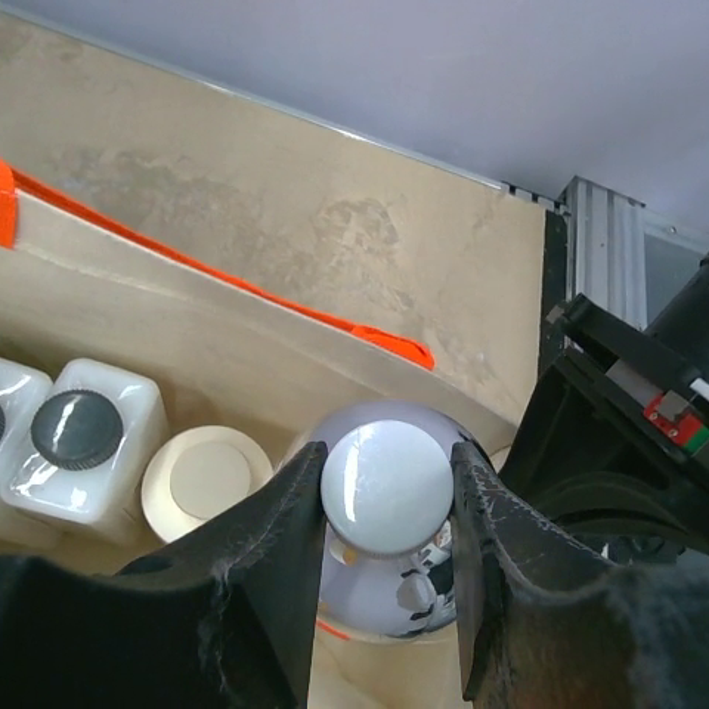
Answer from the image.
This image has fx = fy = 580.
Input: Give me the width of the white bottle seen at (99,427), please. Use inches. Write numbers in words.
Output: two inches
